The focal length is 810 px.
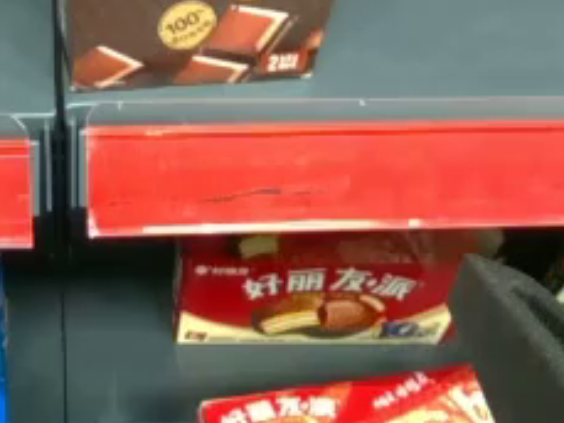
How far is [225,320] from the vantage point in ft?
2.276

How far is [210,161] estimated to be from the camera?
0.298 m

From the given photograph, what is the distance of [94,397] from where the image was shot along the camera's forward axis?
650mm

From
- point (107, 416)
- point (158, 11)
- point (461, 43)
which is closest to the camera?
point (158, 11)

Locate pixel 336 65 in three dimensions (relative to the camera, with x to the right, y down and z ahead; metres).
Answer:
(0.018, -0.055, 0.323)

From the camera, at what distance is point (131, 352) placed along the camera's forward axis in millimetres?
686

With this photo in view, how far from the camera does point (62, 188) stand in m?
0.306

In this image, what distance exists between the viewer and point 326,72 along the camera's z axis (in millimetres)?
320

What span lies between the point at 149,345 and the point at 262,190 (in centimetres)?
42.1

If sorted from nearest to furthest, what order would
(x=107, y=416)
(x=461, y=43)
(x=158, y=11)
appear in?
1. (x=158, y=11)
2. (x=461, y=43)
3. (x=107, y=416)

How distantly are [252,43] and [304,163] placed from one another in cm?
4.7

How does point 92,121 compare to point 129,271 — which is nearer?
point 92,121

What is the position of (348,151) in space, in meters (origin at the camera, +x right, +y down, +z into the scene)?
(0.022, -0.021, 0.310)

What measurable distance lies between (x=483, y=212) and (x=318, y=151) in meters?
0.071

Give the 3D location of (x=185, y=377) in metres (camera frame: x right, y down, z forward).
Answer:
(-0.082, 0.142, 0.683)

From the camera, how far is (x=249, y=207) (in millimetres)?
309

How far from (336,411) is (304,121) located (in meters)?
0.315

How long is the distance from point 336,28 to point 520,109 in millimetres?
75

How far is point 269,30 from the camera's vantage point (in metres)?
0.296

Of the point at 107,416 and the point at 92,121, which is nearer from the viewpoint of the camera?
the point at 92,121

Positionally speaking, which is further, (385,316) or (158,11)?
(385,316)

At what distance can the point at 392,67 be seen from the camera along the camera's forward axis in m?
0.328

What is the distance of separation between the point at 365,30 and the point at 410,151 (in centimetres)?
5.7
